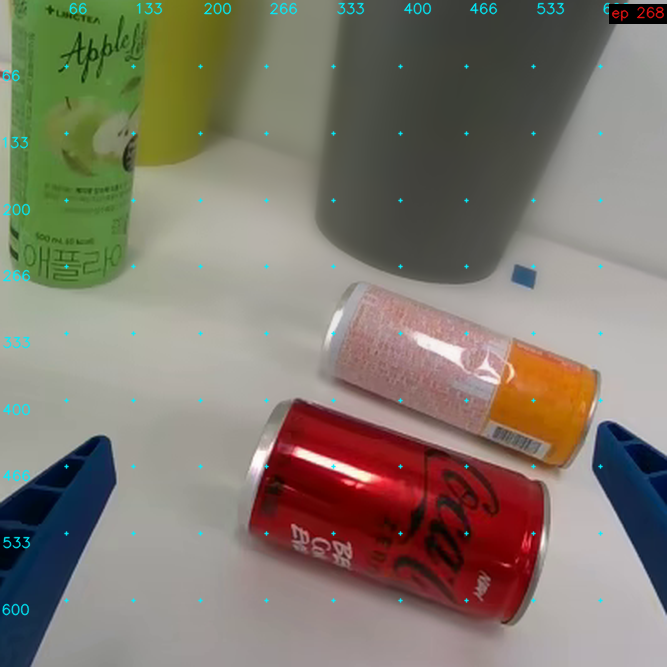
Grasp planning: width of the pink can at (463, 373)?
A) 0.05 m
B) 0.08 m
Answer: A) 0.05 m
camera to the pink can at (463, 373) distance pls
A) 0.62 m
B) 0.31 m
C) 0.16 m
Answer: B) 0.31 m
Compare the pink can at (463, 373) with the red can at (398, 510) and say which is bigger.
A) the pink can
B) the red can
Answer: A) the pink can
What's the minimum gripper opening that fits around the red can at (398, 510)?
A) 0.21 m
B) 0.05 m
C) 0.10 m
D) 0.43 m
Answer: B) 0.05 m
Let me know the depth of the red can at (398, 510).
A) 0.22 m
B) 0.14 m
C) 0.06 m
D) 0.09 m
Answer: A) 0.22 m
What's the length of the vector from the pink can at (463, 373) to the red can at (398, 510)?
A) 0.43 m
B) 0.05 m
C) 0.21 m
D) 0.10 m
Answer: D) 0.10 m
